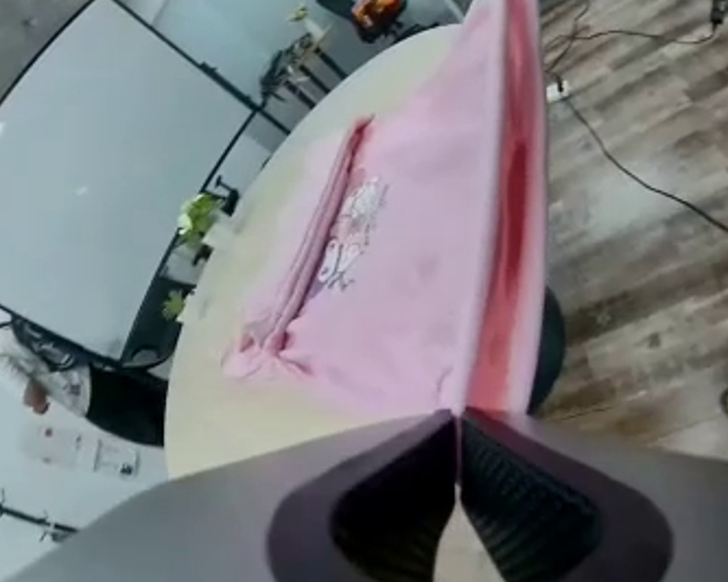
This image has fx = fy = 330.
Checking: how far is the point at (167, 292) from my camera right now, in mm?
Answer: It's about 1784 mm away.
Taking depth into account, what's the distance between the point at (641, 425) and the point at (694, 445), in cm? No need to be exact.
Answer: It comes to 14 cm.
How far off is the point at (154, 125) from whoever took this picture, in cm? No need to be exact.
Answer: Maybe 118 cm.
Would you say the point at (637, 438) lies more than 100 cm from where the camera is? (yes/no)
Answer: no
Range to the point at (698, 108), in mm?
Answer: It's roughly 628 mm from the lens.
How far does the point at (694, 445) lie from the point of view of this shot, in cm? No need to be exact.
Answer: Maybe 49 cm.
